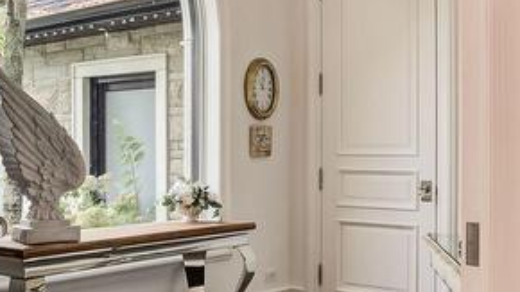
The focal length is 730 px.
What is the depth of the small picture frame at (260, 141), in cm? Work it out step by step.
Edges: (260, 124), (260, 159)
Physical span: about 24.0 cm
Span in the image = 159 - 124 = 35 px
Depth = focal length * physical span / span in the image = 730 * 24.0 / 35 = 500.6 cm
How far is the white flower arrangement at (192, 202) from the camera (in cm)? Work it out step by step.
Edges: (161, 203), (221, 203)
Physical span: about 34.6 cm
Span in the image = 221 - 161 = 60 px
Depth = focal length * physical span / span in the image = 730 * 34.6 / 60 = 421.0 cm
